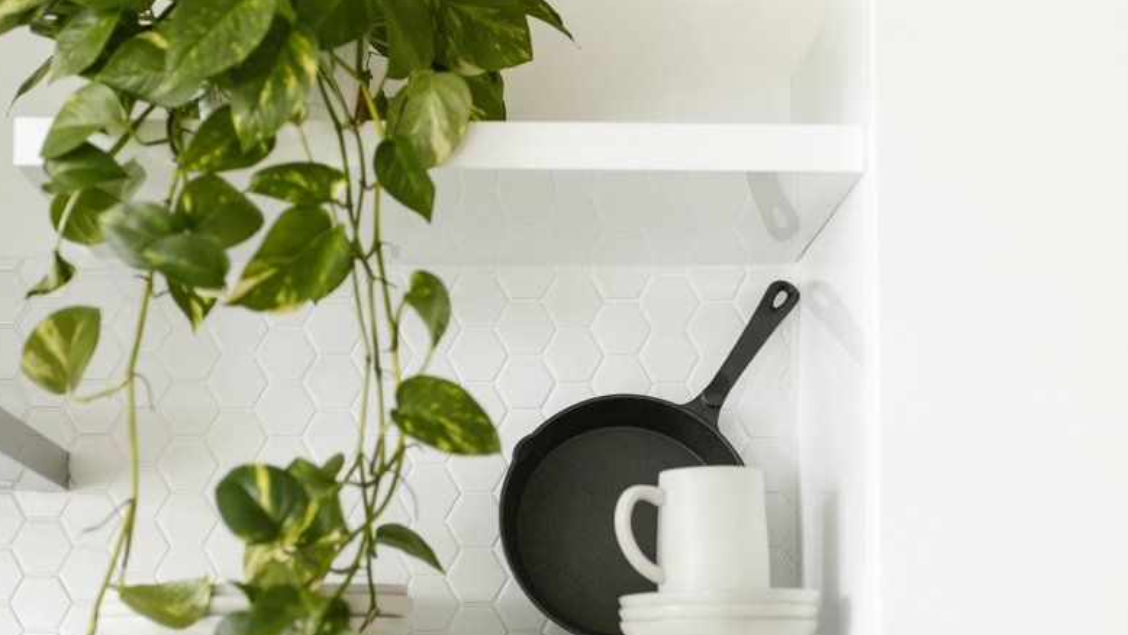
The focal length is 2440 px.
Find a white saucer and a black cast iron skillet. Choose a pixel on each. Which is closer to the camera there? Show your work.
White saucer: at (719, 629), depth ≈ 179.1 cm
Black cast iron skillet: at (599, 471), depth ≈ 201.3 cm
Compare the depths: 179.1 < 201.3
Closer: white saucer
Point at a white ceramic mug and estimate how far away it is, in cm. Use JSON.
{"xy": [701, 529], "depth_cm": 183.3}
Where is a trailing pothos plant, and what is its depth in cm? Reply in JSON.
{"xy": [229, 100], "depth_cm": 169.9}
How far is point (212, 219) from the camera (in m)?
1.672
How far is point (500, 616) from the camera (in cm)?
201.4
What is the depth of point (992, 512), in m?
1.743
